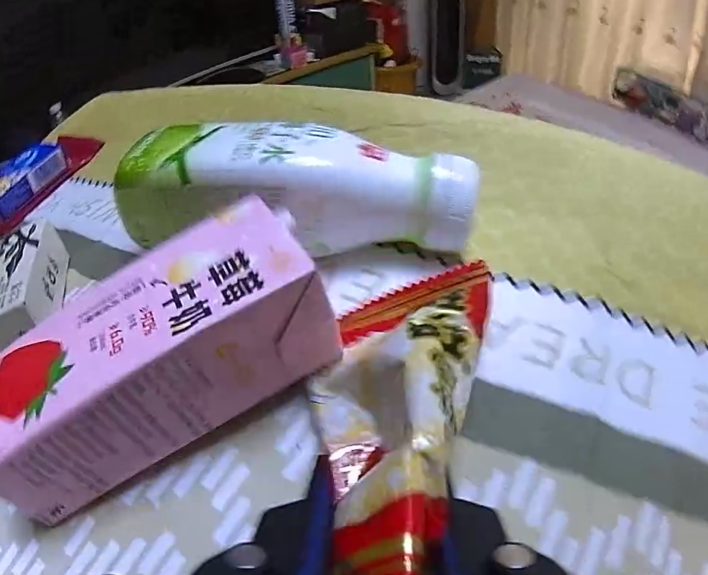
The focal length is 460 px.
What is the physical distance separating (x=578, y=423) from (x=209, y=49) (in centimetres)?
195.0

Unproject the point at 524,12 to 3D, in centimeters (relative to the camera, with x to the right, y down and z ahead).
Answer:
(93.7, -164.1, 218.1)

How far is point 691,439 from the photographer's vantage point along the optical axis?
12.0 cm

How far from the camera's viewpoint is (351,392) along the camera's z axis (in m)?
0.130

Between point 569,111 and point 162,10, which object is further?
point 569,111

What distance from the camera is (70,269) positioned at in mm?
218

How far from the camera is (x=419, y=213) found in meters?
0.176

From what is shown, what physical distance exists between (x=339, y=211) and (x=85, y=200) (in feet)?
0.683

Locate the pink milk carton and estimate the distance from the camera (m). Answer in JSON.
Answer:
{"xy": [151, 361], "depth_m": 0.113}

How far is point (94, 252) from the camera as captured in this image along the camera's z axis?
0.226 m

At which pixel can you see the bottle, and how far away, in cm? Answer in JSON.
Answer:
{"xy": [292, 184], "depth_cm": 17.1}

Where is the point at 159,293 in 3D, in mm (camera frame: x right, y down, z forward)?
(-59, 0, 130)

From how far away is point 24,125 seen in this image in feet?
3.928

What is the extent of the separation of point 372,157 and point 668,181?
6.34 inches

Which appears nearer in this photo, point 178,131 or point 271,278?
point 271,278

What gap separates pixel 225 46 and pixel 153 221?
1856mm

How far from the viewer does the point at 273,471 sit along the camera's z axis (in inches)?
5.15

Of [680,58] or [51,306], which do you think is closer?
[51,306]

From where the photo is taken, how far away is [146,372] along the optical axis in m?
0.113

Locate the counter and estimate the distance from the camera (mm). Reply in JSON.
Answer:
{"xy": [605, 526], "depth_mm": 106}
